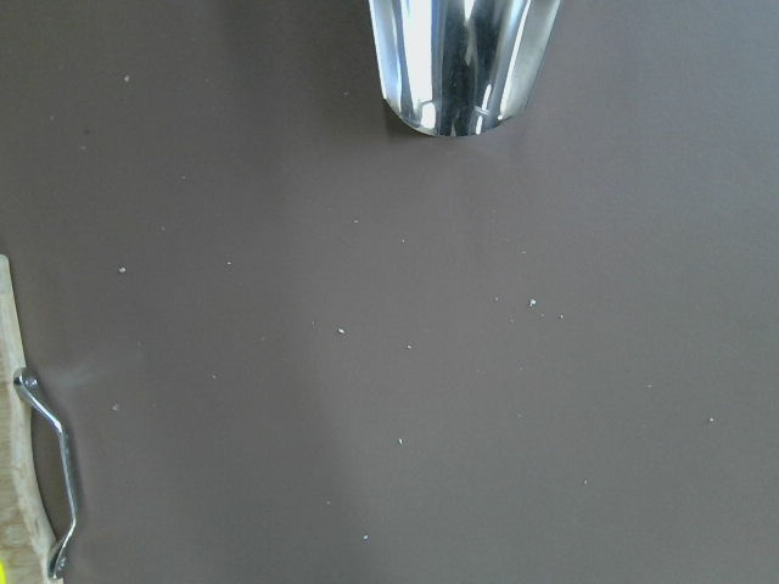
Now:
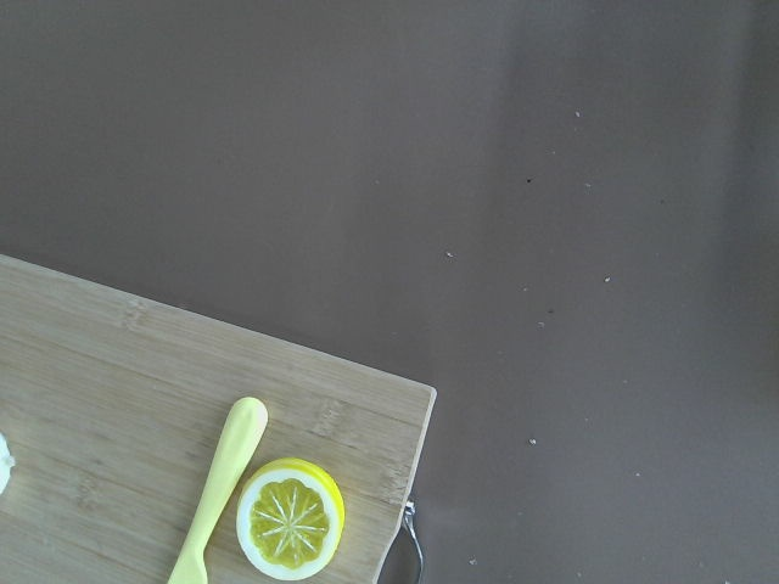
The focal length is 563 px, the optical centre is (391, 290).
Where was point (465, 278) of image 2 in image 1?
out of view
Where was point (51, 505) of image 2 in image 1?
out of view
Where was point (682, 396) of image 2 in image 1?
[240, 171]
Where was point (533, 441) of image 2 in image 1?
[122, 268]
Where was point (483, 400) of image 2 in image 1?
[60, 248]
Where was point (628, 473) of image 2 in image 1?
[221, 265]
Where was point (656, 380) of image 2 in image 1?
[211, 164]
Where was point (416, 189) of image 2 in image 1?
out of view
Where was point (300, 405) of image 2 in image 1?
out of view
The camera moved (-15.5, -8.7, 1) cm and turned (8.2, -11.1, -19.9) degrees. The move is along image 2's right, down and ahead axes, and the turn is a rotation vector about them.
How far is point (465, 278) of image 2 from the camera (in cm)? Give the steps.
In image 1: out of view, so can't triangulate
Depth by eye ≈ 31.8 cm
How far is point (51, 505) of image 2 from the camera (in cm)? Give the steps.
In image 1: out of view, so can't triangulate
Depth by eye ≈ 34.6 cm
